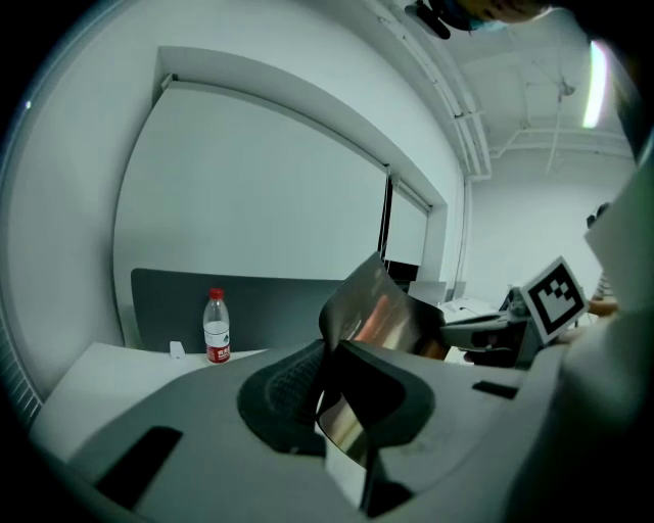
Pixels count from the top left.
**Checking: how far is pixel <468, 267> from my camera right now?
A) 1.40 m
B) 1.98 m**
B) 1.98 m

**Checking: how far is pixel <464, 284> from my camera right now?
A) 1.28 m
B) 0.86 m
C) 1.90 m
D) 2.83 m**
C) 1.90 m

**Checking: how far is pixel <452, 277> from my camera right now?
A) 2.44 m
B) 1.14 m
C) 1.67 m**
C) 1.67 m

**Checking: how far is pixel <437, 268> from my camera right now?
A) 0.72 m
B) 1.33 m**
B) 1.33 m

**Checking: how far is pixel <429, 238> from my camera right now?
A) 1.41 m
B) 0.89 m
C) 3.54 m
D) 2.23 m**
A) 1.41 m

**Checking: how far is pixel <427, 199> from my camera right now?
A) 2.13 m
B) 1.27 m
C) 3.59 m**
B) 1.27 m

**Depth estimate for pixel <240, 345>, please.
A) 0.26 m
B) 0.93 m
C) 0.40 m
D) 0.61 m**
C) 0.40 m

